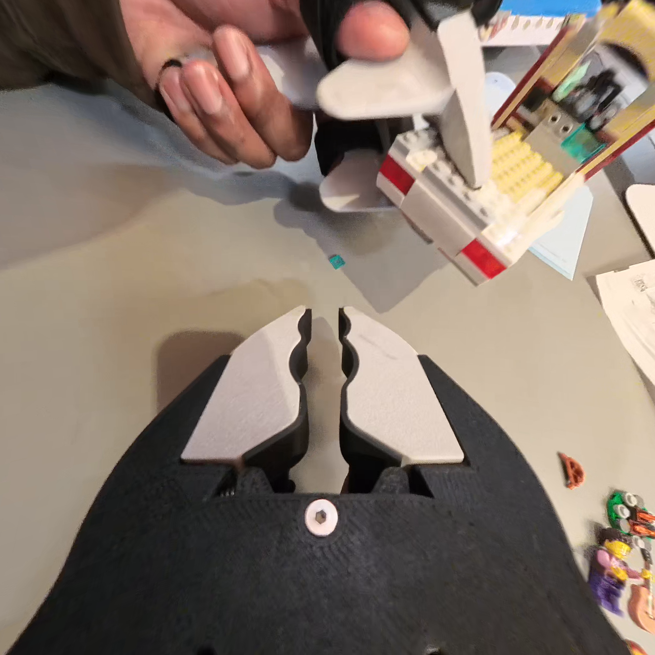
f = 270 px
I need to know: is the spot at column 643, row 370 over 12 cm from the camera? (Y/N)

Y

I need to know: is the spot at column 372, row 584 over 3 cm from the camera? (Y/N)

Y

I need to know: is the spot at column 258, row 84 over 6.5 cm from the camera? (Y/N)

Y

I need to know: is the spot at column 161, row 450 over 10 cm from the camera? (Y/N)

N

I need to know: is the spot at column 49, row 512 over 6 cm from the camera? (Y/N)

Y

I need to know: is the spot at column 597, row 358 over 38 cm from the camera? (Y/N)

N

